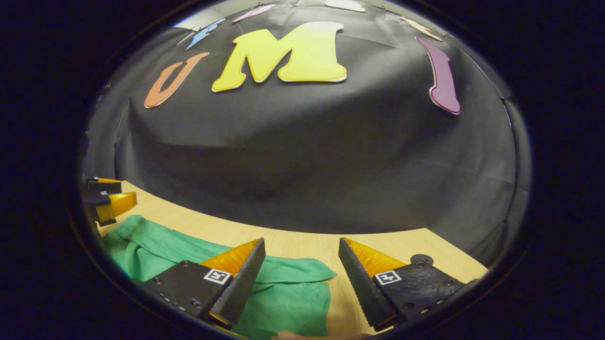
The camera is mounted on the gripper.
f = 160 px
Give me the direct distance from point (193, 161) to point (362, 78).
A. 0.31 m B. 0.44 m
B
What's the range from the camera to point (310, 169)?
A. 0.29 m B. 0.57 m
A
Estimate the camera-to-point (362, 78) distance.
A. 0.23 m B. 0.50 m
A
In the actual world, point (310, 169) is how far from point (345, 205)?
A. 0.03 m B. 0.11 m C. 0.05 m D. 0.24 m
B
